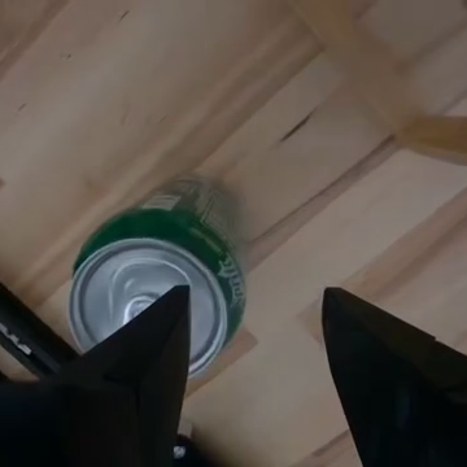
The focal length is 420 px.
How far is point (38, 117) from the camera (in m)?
0.246
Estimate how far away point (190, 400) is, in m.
0.296
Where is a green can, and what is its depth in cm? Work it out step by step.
Location: (164, 247)
Edge pixels: (80, 250), (245, 289)
Size in pixels = sqrt((245 - 80)**2 + (289 - 250)**2) = 170 px
Actual size ~ 5.8 cm
Depth = focal length * actual size / size in pixels = 420 * 5.8 / 170 = 14.3 cm
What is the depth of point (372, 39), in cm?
22.4
